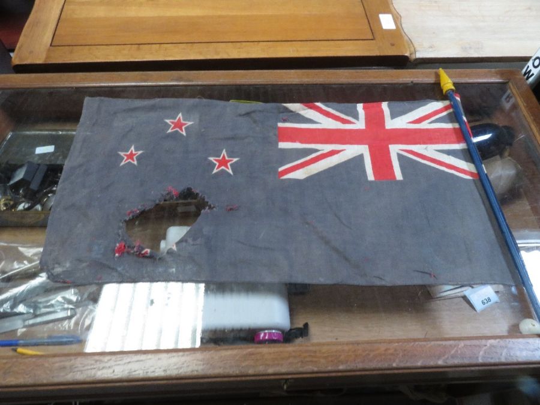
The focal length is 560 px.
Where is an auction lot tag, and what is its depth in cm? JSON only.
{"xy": [482, 297], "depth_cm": 94.8}
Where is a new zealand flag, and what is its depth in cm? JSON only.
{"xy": [275, 195], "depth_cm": 98.0}
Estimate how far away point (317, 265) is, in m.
0.910
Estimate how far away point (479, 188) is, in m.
0.997
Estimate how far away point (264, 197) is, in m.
0.978
